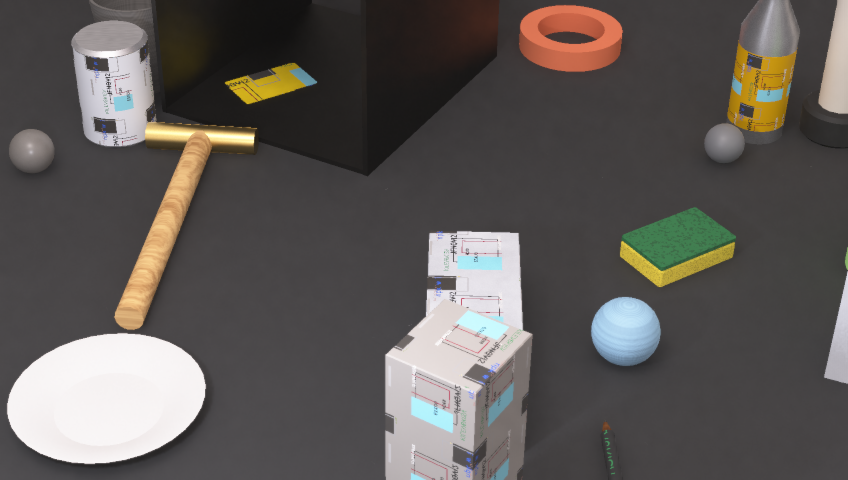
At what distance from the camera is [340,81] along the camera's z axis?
5.249ft

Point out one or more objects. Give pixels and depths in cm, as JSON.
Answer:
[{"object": "hammer", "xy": [175, 203], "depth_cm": 137.0}]

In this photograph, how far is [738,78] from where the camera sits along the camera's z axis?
1.49 metres

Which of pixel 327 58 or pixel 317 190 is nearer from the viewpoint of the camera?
pixel 317 190

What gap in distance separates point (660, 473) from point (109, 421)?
43.0 centimetres

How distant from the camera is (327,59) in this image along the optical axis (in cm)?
164.0

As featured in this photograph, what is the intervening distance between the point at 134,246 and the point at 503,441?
0.53 meters

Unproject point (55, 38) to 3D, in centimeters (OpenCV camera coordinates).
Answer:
(-42.1, -23.0, 168.3)

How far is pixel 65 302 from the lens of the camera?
4.219 feet

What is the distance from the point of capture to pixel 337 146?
149.1 cm

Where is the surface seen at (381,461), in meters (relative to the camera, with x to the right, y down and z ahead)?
(-0.033, 0.170, 1.130)

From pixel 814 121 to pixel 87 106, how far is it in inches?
28.93

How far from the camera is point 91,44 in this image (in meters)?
1.44

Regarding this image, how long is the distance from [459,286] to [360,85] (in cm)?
45.9

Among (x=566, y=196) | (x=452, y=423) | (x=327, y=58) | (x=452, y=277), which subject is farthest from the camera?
(x=327, y=58)

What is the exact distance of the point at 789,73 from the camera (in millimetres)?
1478

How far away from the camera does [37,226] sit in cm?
137.9

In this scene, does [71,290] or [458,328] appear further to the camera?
[71,290]
